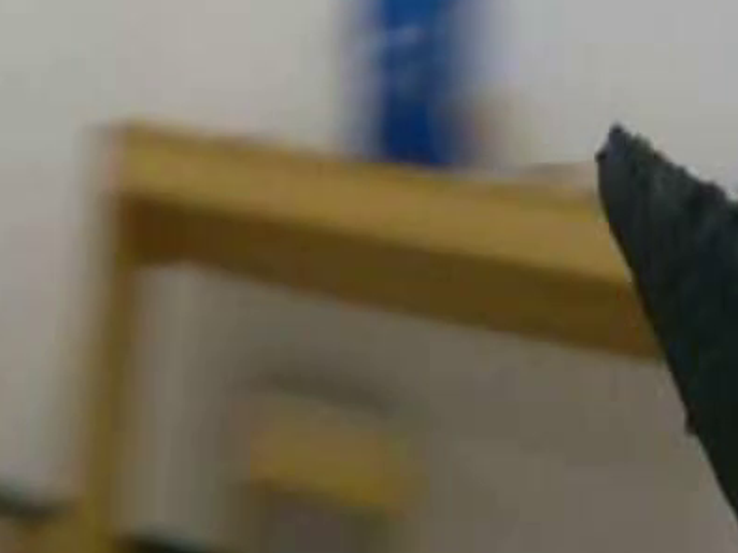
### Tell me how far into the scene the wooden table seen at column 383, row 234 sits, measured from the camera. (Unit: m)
About 1.780 meters.

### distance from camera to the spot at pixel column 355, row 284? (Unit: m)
About 2.110 meters.

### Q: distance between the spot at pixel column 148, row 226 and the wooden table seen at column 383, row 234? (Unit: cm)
About 52.6 centimeters.

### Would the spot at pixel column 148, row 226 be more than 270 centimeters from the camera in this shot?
Nope.

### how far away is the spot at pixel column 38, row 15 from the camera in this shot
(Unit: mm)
About 2192 millimeters.

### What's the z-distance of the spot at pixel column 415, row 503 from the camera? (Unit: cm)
About 215.6 centimeters.

